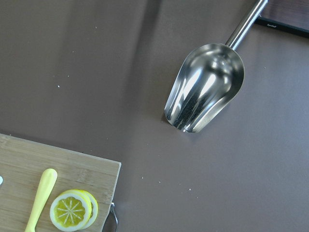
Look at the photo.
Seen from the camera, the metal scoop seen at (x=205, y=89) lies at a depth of 35.7 centimeters.
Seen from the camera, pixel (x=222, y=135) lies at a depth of 37.8 centimeters.
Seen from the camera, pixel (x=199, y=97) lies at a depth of 35.6 centimeters.
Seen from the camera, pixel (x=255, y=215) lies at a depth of 37.0 centimeters.
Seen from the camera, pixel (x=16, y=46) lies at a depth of 37.5 centimeters.
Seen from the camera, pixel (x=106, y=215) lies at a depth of 34.7 centimeters.
